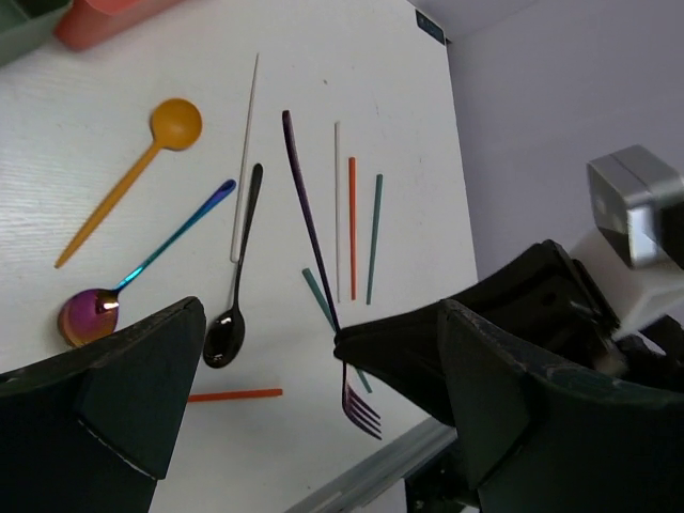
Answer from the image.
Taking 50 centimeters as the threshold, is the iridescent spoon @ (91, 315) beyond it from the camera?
no

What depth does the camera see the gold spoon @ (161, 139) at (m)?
about 0.360 meters

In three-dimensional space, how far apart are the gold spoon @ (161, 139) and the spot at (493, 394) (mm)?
about 350 millimeters

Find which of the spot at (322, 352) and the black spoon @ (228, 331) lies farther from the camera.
the spot at (322, 352)

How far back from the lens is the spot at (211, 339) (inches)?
about 14.9 inches

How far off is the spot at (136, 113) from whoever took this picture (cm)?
about 35.0 centimeters

